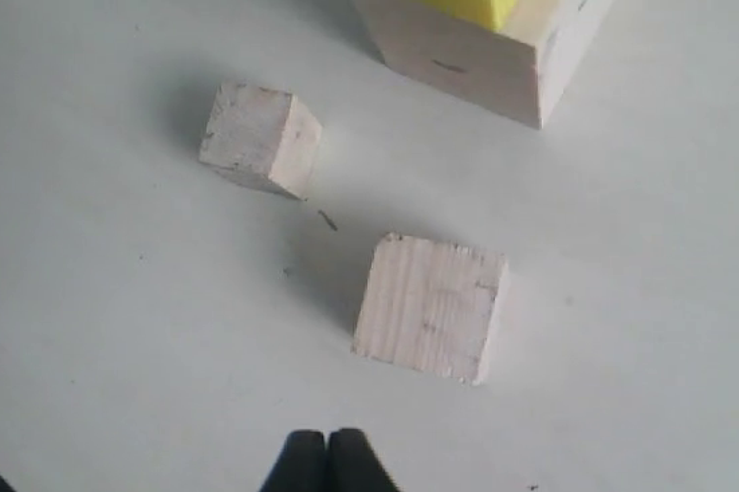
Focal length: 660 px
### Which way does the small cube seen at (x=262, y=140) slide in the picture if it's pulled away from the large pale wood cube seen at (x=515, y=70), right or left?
Left.

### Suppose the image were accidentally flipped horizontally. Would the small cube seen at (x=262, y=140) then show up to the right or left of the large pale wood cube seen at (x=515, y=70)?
Right.

